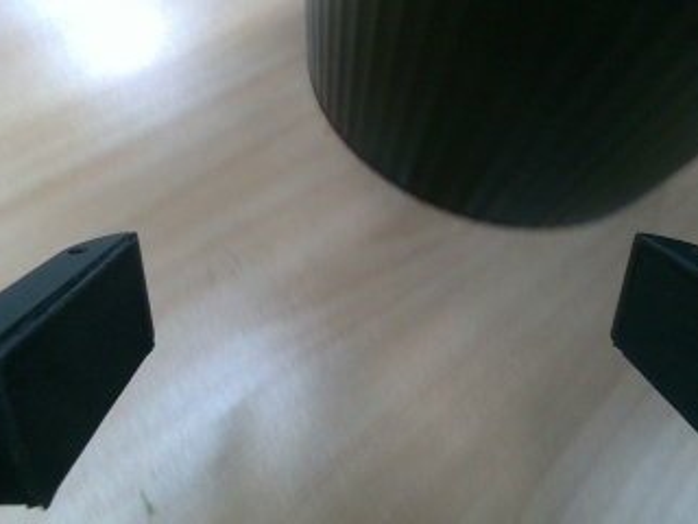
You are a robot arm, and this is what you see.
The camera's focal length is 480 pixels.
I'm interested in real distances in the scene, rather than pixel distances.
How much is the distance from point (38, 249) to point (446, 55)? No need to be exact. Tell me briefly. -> About 16 cm.
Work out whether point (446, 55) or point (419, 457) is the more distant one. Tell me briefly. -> The more distant is point (419, 457).
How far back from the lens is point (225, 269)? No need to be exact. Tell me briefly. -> Close to 19 cm.
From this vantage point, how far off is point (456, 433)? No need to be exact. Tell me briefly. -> Around 17 cm.
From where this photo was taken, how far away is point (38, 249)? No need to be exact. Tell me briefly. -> Point (38, 249) sits about 18 cm away.
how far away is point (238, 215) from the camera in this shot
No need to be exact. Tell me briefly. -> Close to 20 cm.
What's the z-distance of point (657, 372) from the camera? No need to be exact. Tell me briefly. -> 8 cm.
